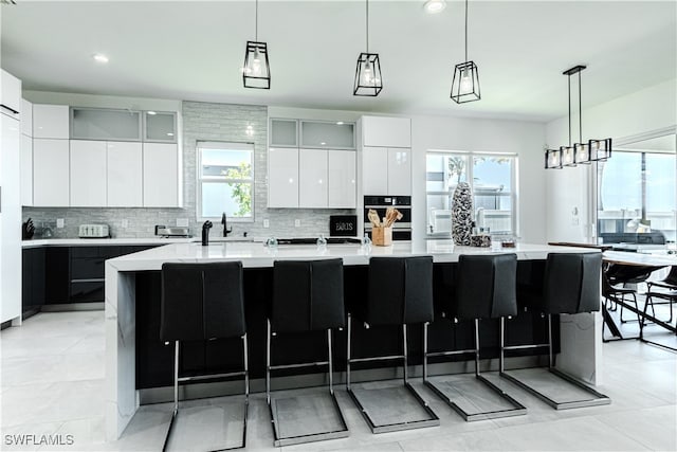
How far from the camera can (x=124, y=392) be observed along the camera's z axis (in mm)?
2154

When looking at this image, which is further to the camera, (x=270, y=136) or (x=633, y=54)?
(x=270, y=136)

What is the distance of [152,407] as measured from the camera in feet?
7.82

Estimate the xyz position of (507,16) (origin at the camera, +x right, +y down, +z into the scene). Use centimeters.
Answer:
(146, -181, 329)

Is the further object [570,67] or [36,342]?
[570,67]

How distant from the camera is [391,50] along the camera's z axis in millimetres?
3949

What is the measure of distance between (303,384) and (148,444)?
38.9 inches

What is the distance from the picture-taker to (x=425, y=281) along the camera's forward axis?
2.34 meters

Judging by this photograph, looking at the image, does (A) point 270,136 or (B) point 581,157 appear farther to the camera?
(A) point 270,136

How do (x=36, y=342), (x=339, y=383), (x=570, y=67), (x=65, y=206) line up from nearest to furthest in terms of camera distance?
(x=339, y=383) < (x=36, y=342) < (x=570, y=67) < (x=65, y=206)

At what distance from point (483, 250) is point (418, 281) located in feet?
2.19

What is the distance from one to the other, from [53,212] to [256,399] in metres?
4.67

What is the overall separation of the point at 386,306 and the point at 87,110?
5154mm

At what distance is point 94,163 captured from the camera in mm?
5164

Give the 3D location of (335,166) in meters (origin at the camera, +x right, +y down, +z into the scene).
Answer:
(-0.04, -0.91, 5.85)

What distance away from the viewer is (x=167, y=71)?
445 cm

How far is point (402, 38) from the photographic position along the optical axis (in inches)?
146

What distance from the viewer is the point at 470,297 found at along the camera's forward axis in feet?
7.83

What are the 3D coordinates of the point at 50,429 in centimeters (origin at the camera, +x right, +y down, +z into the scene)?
(-162, 114, 214)

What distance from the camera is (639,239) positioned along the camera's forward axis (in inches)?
224

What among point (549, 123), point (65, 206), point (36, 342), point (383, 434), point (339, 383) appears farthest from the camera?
point (549, 123)

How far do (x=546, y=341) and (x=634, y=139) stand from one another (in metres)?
3.82

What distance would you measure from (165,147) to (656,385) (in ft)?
19.1
